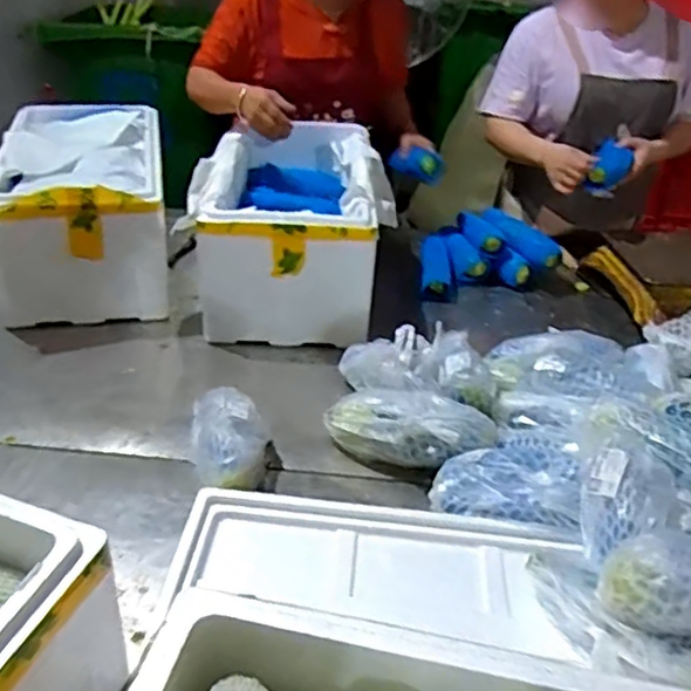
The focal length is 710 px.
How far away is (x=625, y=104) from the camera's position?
1.45 meters

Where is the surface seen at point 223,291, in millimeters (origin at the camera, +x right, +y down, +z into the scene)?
(-206, -91, 1199)

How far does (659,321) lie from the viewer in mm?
1268

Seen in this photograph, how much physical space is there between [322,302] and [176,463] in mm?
370

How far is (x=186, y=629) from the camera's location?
1.631 feet

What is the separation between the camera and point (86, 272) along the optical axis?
1.22 metres

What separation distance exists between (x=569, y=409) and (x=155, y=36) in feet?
6.40

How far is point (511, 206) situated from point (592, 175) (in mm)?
319

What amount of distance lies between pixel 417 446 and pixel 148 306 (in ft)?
2.00

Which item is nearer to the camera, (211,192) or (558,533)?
(558,533)

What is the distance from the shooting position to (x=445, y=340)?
1169mm

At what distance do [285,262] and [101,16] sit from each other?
1.95 meters

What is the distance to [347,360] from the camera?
3.743 feet

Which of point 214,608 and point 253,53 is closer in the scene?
point 214,608

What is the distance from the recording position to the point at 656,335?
1.17 metres

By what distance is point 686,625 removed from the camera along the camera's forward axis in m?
0.65

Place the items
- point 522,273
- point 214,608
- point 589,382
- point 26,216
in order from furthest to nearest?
1. point 522,273
2. point 26,216
3. point 589,382
4. point 214,608

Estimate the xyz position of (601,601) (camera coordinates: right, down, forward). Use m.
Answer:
(0.251, 0.251, 0.702)

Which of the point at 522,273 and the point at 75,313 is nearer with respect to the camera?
the point at 75,313

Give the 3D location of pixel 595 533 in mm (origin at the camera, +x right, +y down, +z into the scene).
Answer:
(279, 210, 799)

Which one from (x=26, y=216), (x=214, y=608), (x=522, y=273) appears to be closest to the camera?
(x=214, y=608)

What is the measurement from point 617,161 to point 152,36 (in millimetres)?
1612

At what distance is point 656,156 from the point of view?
150.4cm
